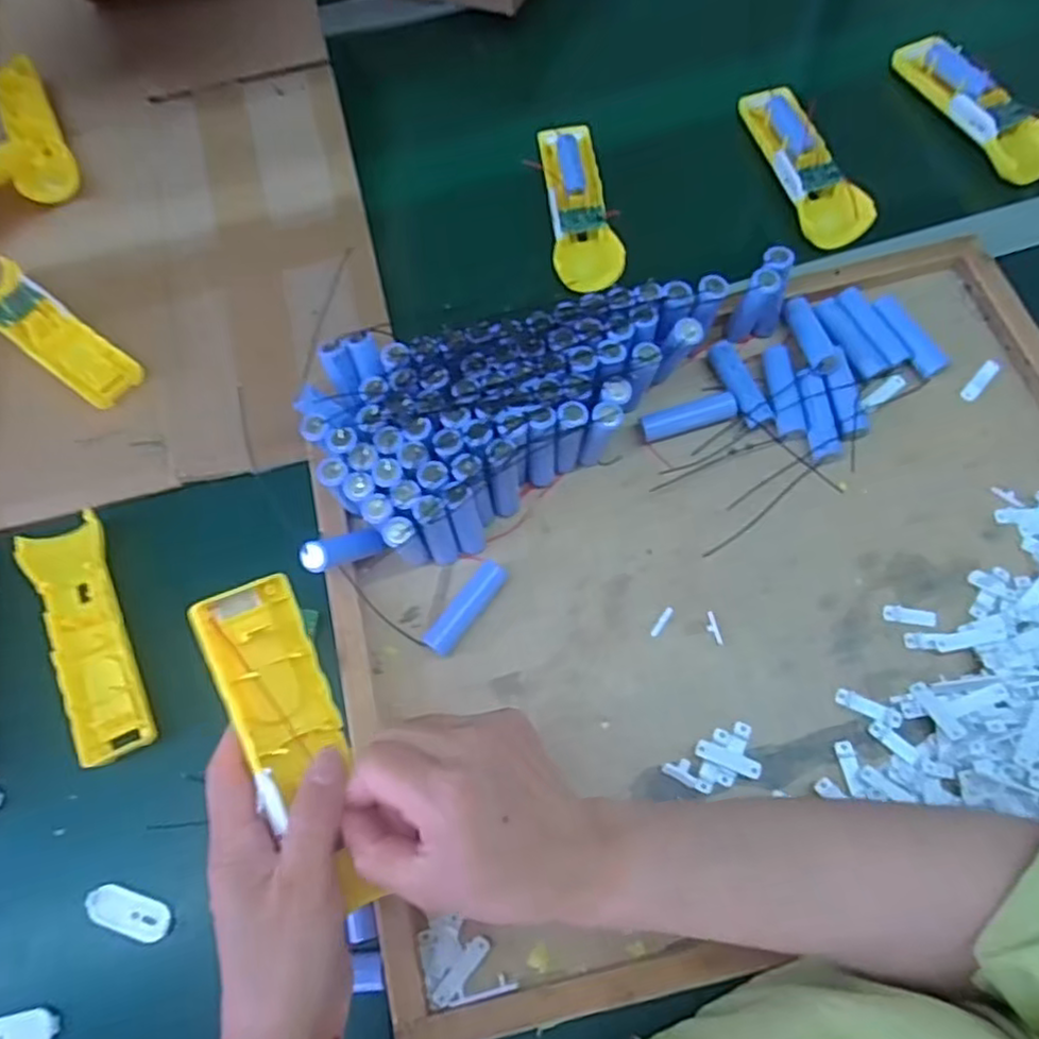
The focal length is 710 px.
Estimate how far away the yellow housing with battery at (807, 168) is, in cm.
55.7
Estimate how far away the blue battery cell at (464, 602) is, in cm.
44.1
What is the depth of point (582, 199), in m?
0.551
